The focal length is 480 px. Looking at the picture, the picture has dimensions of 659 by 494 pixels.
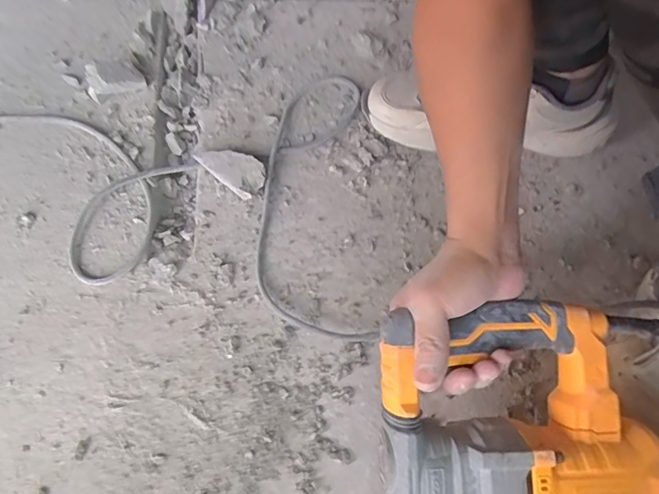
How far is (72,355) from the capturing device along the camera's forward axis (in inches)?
19.89

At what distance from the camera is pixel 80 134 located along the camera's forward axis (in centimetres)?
63.2

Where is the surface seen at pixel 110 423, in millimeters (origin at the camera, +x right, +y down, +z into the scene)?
(-225, 182, 476)

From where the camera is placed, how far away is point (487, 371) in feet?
1.176

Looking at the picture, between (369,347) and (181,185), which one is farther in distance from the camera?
(181,185)

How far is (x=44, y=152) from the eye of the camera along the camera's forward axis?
0.627 metres

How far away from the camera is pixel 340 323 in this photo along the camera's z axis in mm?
518

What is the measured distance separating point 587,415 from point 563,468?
1.78 inches

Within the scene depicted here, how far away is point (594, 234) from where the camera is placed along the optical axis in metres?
0.565

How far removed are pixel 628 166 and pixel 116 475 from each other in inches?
26.76

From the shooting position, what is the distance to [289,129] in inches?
24.43

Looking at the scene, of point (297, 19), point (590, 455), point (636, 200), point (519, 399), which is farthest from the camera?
point (297, 19)

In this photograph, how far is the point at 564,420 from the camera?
0.370 meters

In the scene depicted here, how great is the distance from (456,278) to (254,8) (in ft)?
1.838

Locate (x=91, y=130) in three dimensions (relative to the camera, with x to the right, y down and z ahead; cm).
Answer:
(-31.5, -15.3, 63.2)

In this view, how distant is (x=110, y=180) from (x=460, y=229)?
0.453m

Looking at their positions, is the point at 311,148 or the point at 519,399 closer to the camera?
the point at 519,399

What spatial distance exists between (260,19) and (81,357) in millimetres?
518

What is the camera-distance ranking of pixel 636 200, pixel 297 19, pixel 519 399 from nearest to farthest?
pixel 519 399
pixel 636 200
pixel 297 19

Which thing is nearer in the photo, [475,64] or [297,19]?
[475,64]

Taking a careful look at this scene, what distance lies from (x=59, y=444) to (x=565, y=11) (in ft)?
2.080

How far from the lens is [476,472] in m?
0.339

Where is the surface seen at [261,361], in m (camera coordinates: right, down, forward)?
(-0.073, 0.122, 0.502)
